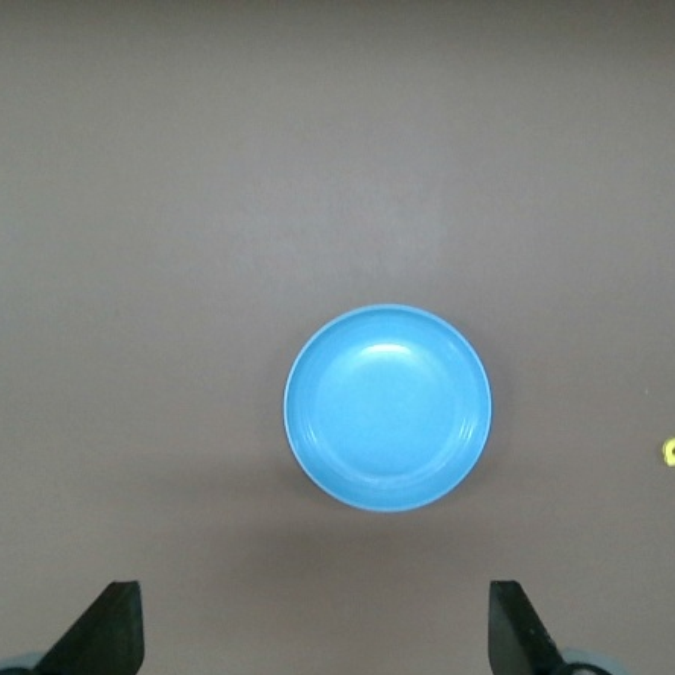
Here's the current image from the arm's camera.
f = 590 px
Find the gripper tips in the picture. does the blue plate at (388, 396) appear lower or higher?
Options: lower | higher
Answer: higher
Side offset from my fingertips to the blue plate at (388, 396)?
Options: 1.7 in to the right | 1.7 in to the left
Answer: 1.7 in to the right
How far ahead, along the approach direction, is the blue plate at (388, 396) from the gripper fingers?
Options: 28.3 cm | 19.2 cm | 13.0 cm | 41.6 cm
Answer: 41.6 cm
